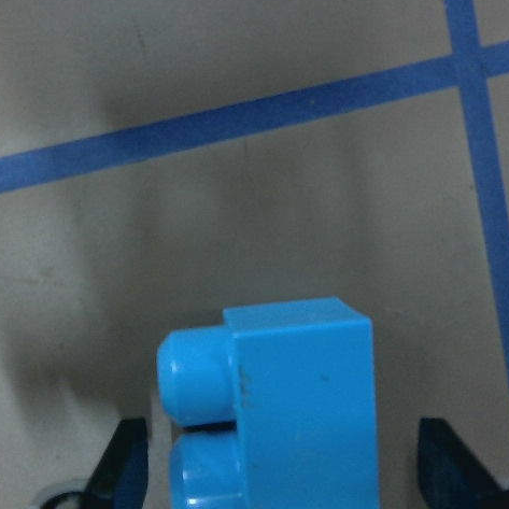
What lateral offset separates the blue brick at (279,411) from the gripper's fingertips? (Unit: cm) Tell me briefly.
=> Best guess: 0.4 cm to the left.
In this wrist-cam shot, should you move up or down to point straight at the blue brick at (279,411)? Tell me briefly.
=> Up from the camera's view.
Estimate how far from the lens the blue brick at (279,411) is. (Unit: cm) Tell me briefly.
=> Looks like 13.1 cm.
